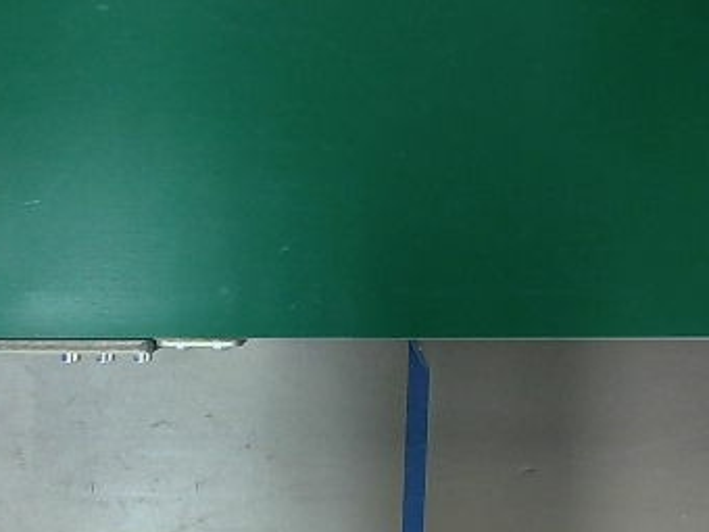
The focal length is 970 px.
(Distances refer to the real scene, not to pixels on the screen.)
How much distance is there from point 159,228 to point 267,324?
0.055 meters

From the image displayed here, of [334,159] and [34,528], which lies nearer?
[334,159]

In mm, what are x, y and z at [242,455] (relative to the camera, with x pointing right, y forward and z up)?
(-52, 442, -88)

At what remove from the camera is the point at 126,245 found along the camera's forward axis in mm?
369

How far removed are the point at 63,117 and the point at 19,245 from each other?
0.051 m

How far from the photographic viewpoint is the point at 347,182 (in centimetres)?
37.0

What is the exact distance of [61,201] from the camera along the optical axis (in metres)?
0.368

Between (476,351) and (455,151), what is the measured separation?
111 millimetres

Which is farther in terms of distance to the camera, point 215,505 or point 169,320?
point 215,505

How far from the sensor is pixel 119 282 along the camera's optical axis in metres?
0.369

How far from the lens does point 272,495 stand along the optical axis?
443mm

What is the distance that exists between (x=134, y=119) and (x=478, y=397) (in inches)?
7.73

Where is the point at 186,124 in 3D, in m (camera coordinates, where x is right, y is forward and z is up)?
(-0.063, 0.368, 0.053)

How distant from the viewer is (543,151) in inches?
14.62

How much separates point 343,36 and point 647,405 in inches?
8.56

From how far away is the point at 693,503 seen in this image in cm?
44.7

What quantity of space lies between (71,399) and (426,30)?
0.745 ft

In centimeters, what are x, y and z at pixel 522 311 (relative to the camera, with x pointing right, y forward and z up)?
(6.4, 37.2, -1.8)

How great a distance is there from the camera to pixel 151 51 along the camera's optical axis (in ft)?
1.205

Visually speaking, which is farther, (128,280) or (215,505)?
(215,505)

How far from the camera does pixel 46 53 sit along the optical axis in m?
0.366
